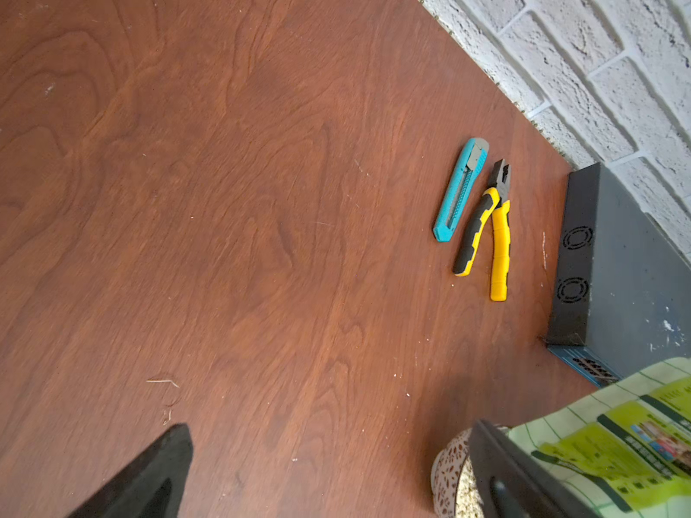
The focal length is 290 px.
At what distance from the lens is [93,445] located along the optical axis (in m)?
0.17

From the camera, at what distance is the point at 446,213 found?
1.093 ft

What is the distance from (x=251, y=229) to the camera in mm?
234

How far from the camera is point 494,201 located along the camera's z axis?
0.37 meters

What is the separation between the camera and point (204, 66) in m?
0.24

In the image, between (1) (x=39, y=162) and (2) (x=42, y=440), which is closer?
(2) (x=42, y=440)

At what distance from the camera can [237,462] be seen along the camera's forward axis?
19.9 cm

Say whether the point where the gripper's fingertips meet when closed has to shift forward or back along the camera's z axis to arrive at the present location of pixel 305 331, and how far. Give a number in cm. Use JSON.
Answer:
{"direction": "forward", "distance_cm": 14.7}

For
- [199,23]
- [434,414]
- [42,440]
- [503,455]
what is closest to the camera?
[503,455]

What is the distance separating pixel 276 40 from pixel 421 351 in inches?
12.48

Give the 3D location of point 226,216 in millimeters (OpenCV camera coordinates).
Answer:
(-94, -31, 227)

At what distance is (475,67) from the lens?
1.417ft

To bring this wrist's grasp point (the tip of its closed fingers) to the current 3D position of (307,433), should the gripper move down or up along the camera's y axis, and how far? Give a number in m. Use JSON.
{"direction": "down", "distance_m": 0.077}

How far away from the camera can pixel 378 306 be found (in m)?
0.28

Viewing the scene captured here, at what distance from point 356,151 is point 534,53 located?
33.6cm

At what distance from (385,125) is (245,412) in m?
0.29

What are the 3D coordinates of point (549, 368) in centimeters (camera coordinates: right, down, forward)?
(26.7, 13.5, 38.9)

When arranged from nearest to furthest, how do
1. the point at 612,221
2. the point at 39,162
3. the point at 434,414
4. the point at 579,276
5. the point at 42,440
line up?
1. the point at 42,440
2. the point at 39,162
3. the point at 434,414
4. the point at 579,276
5. the point at 612,221

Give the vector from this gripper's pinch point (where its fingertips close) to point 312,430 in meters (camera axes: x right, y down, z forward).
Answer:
(-0.022, 0.076, 0.135)

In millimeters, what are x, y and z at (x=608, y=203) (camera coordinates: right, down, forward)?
(394, -78, 457)

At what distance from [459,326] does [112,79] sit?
371 millimetres

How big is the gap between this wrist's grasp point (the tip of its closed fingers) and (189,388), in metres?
0.15

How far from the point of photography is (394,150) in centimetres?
32.6

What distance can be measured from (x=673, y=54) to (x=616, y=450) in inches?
18.22

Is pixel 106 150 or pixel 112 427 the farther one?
pixel 106 150

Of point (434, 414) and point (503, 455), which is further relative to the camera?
point (434, 414)

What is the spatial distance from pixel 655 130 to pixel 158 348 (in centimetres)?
69.5
